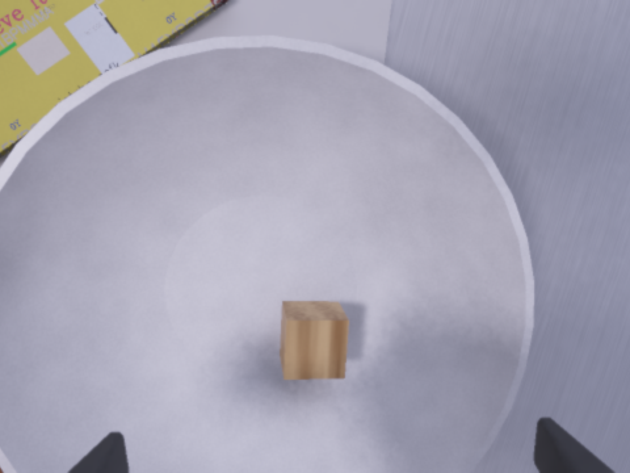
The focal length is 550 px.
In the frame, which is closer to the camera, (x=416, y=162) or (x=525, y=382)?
(x=416, y=162)

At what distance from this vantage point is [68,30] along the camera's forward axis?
189 millimetres

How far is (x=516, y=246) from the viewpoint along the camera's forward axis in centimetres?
18.0

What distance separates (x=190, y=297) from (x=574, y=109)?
17.7 centimetres

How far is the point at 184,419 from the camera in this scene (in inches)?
8.58

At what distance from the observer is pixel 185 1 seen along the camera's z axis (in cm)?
19.2

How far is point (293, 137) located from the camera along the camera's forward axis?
0.199m

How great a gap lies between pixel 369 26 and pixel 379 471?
16.9 cm

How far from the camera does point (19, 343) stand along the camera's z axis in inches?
7.07

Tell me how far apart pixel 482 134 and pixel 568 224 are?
58 mm

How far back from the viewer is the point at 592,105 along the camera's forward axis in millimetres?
231

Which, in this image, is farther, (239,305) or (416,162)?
(239,305)

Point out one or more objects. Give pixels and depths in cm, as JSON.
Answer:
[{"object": "cube", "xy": [313, 339], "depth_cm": 20.3}, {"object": "bowl", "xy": [201, 258], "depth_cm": 21.5}]

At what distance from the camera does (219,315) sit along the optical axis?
0.221 meters

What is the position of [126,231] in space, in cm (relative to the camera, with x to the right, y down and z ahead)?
(-6.8, -0.2, 20.3)

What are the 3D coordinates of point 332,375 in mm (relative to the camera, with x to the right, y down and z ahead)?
(7, 52, 206)

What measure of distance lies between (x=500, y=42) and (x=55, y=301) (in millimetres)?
193
